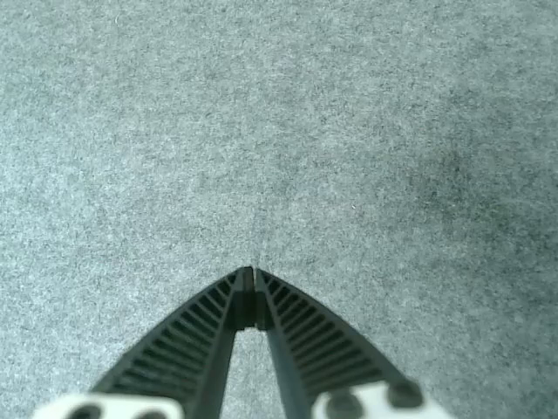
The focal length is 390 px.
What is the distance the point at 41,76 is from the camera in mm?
405

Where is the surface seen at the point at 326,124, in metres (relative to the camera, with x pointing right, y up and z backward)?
(0.041, 0.071, -0.326)

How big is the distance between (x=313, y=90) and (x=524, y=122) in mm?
162

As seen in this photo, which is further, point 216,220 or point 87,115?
point 87,115

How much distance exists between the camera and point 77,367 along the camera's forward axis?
34.0 centimetres

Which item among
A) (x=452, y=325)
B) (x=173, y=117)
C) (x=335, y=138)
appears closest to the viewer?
(x=452, y=325)

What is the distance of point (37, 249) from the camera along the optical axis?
0.370 m

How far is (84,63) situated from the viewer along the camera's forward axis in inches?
15.57

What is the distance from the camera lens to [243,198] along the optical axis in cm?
33.1

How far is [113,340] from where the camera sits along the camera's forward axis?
13.25 inches

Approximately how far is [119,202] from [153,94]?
106mm

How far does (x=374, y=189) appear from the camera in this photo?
308mm

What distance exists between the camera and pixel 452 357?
0.276 meters

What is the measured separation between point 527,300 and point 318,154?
0.183 meters

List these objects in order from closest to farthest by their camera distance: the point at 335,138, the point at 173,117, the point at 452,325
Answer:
the point at 452,325 → the point at 335,138 → the point at 173,117

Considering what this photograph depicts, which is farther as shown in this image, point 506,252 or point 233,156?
point 233,156

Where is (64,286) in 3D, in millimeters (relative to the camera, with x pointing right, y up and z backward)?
(-192, -69, -357)

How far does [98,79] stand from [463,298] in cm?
37.8

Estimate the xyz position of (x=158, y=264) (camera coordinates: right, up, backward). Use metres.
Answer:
(-0.102, -0.047, -0.339)

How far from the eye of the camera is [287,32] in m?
0.350

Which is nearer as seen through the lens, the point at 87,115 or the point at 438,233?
the point at 438,233

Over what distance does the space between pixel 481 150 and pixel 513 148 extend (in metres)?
0.021

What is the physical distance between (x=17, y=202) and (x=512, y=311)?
17.19 inches
